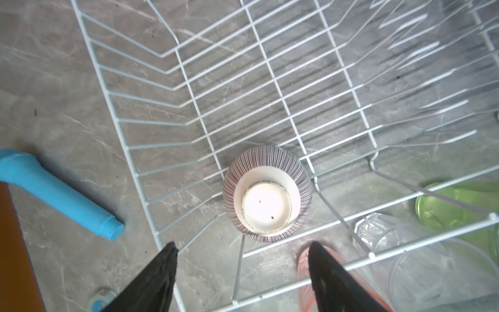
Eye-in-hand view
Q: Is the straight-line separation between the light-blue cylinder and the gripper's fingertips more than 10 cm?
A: Yes.
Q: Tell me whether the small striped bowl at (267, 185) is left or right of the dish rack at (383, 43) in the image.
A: Left.
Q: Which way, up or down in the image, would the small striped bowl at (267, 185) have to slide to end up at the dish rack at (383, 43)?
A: Up.
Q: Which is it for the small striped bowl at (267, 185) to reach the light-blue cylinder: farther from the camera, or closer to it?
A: Farther.
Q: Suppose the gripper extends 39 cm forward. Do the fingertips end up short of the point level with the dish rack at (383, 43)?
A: No.
